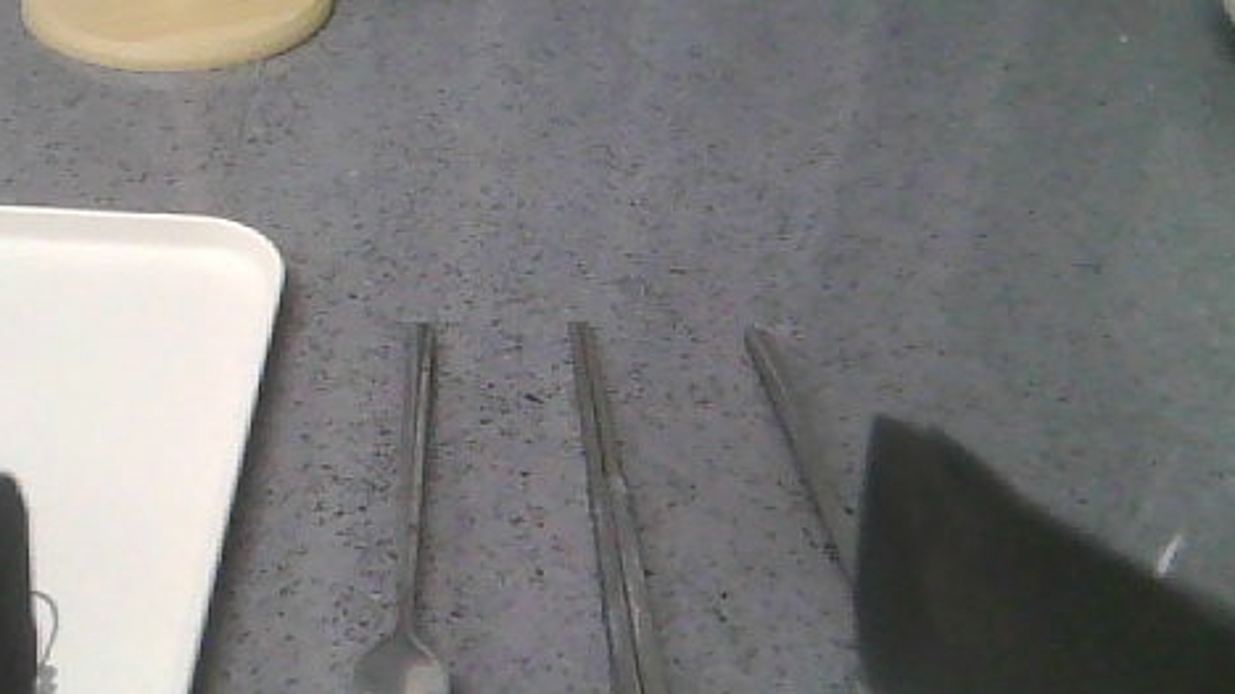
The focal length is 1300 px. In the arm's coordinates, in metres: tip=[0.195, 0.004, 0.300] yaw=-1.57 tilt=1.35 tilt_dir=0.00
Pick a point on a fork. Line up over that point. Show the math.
Fork: at (399, 687)
Where the gripper would land: below the picture
Offset right in the picture ≈ -0.015 m
Offset up in the picture ≈ 0.128 m
Picture right, in the arm's axes = (cos(yaw), sin(yaw)) = (cos(-1.57), sin(-1.57)) = (0.001, -1.000)
Picture up, in the arm's axes = (-sin(yaw), cos(yaw)) = (1.000, 0.001)
Move = offset right * picture right + offset up * picture up = -0.015 * (0.001, -1.000) + 0.128 * (1.000, 0.001) = (0.128, 0.015) m
Target = tip + move = (0.195, 0.004) + (0.128, 0.015) = (0.323, 0.019) m
Distance to move = sqrt(0.128^2 + 0.015^2) = 0.129 m
Lined up before the move (within 0.02 m)? 0.129 >= 0.02, so no
